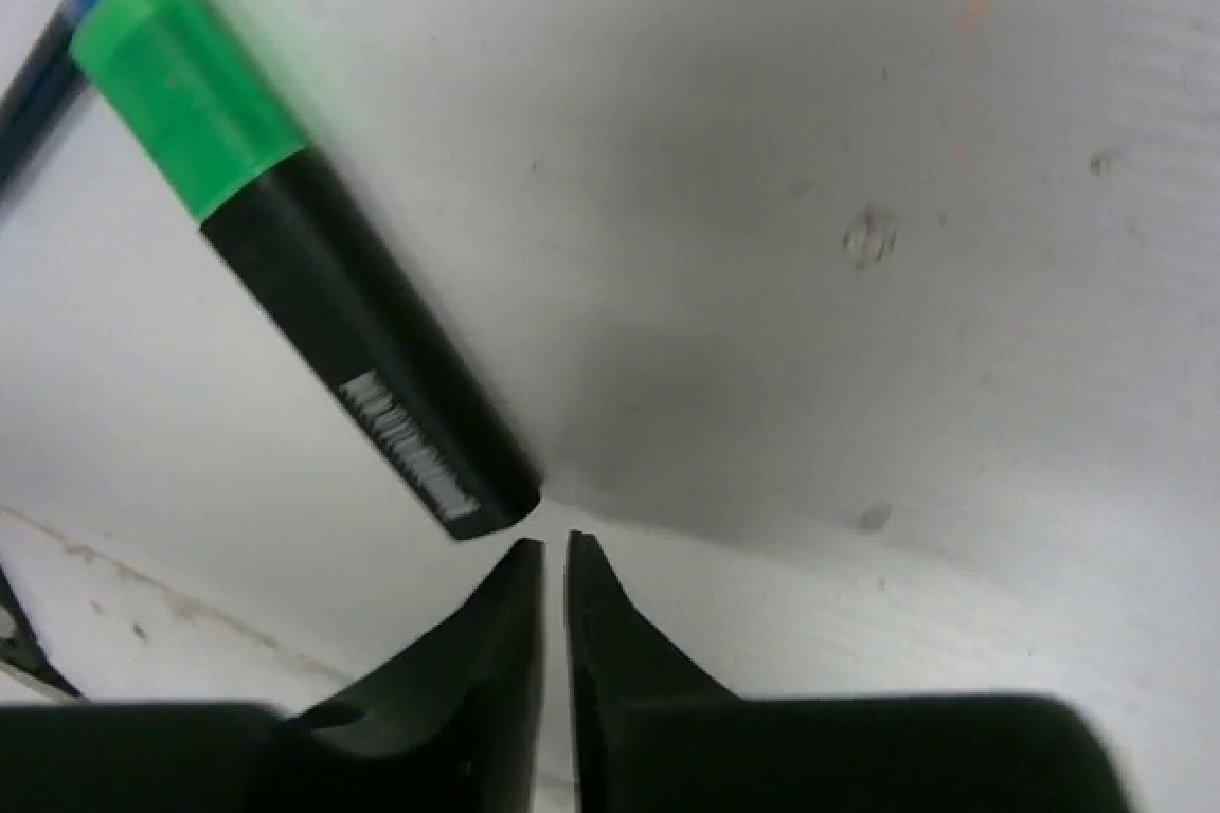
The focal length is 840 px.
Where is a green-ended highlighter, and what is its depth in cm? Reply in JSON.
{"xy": [270, 204], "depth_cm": 12.9}
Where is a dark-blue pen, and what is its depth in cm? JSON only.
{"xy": [47, 83], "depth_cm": 14.9}
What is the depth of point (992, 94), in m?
0.091
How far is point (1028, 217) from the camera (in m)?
0.096
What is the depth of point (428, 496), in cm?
15.5
